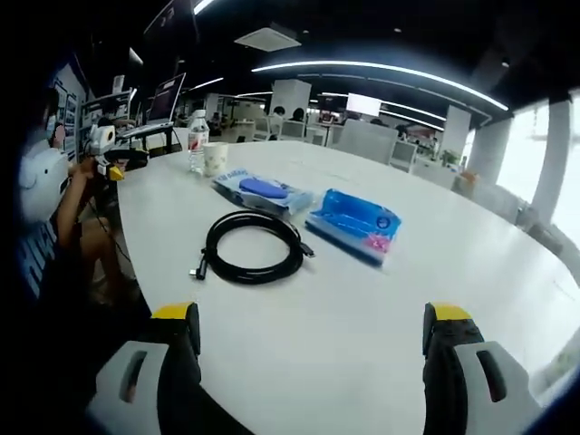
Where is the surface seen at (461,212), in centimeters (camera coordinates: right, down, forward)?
(57.4, -3.3, 55.2)

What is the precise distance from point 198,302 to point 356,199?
25.1cm

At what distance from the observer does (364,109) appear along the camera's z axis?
10.066 feet

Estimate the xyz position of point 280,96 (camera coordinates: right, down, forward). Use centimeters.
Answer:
(-75.6, -341.3, 443.2)

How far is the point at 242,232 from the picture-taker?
266mm

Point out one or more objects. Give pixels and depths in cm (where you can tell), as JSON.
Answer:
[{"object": "cable", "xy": [251, 246]}, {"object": "bottle", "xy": [197, 142], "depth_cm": 42.6}, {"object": "pouch", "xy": [353, 223], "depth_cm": 27.1}, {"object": "packet", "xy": [263, 193], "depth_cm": 34.5}]

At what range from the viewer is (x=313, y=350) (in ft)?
0.45

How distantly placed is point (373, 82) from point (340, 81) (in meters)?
0.95

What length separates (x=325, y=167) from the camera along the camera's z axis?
0.68 metres

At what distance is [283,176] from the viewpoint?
51.4 centimetres

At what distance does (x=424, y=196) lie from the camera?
0.60 metres

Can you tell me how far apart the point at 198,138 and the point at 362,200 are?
0.45 m

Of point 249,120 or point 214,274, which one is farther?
point 249,120

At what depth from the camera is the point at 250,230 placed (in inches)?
10.78

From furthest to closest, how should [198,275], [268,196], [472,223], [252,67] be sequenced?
[252,67] → [472,223] → [268,196] → [198,275]

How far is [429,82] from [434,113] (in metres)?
1.28

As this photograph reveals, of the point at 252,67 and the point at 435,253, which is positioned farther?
the point at 252,67

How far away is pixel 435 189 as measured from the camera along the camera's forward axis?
0.76m
